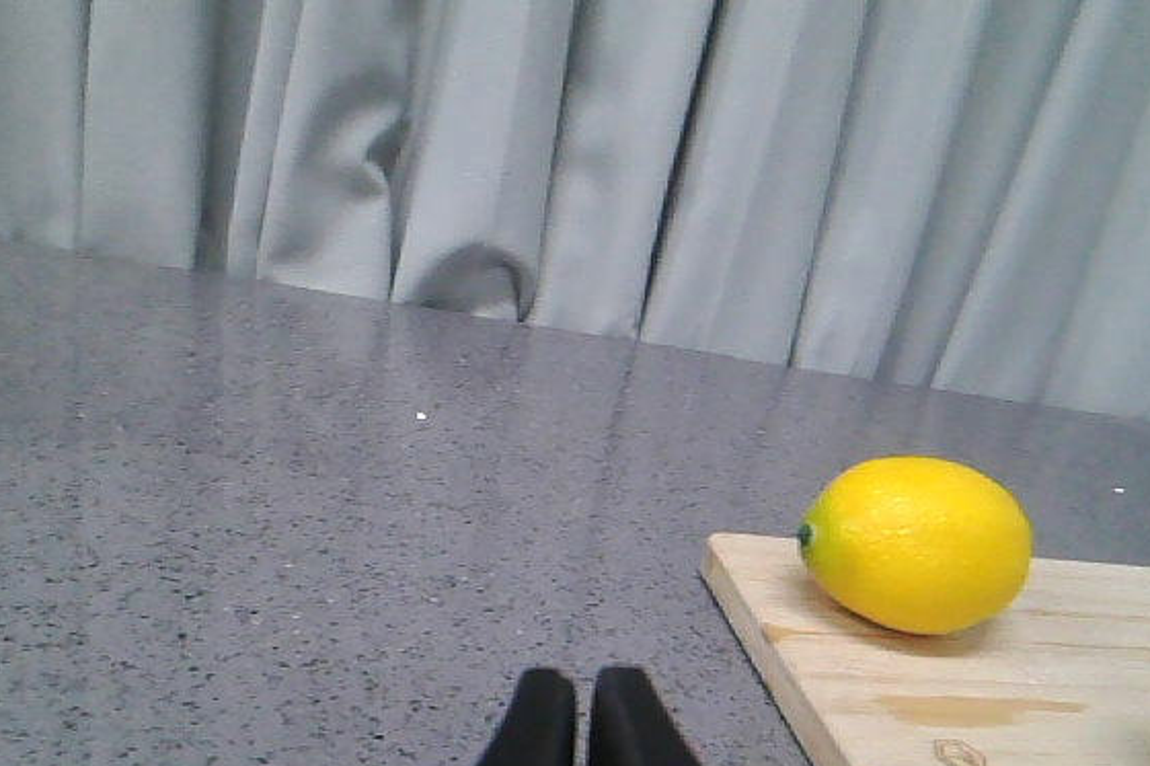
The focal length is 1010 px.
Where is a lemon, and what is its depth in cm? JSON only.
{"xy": [916, 541], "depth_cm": 35.2}
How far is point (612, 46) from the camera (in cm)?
67.3
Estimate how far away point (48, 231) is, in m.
0.66
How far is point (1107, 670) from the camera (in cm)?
39.2
